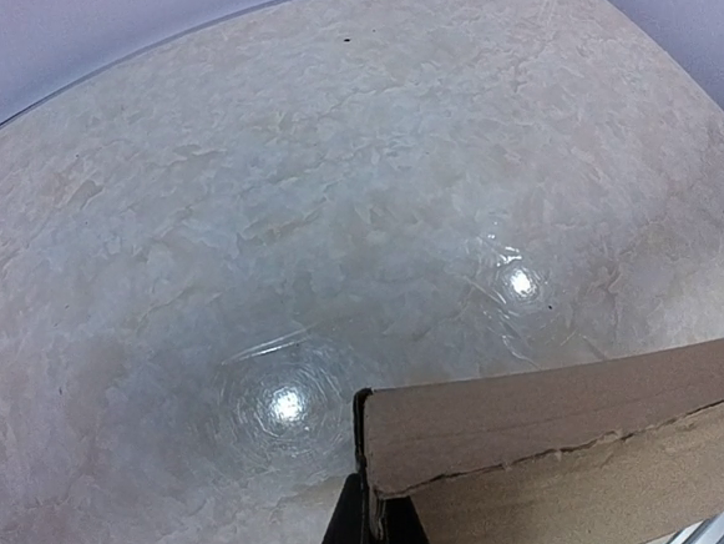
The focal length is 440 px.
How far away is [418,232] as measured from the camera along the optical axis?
349 millimetres

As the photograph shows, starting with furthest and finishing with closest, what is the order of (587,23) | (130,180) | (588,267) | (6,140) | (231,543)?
(587,23)
(6,140)
(130,180)
(588,267)
(231,543)

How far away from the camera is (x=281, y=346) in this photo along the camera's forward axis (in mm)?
311

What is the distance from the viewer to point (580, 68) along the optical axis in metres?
0.450

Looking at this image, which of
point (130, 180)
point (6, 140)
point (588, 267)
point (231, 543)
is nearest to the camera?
point (231, 543)

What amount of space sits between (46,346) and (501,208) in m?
0.408

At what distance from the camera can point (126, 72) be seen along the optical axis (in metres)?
0.439

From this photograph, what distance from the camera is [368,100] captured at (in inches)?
16.16

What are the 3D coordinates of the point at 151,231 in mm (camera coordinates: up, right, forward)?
(35, -181, 349)

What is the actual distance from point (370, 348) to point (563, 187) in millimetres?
231

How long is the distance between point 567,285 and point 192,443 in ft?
1.023

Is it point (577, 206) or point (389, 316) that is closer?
point (389, 316)

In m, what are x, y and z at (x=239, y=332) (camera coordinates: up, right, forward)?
(-0.044, -0.090, 0.314)

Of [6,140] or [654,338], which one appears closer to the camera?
[654,338]

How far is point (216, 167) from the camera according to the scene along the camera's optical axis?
1.233 feet

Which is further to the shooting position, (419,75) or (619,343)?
(419,75)

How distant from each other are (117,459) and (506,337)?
305 mm

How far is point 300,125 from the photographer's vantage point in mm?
396

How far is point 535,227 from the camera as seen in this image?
0.353m

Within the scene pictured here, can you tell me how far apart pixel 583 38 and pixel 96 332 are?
2.125ft

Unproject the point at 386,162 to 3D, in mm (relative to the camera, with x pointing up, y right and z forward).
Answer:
(96, 22, 379)

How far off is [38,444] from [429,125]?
17.60 inches

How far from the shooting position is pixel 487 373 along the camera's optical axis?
303mm
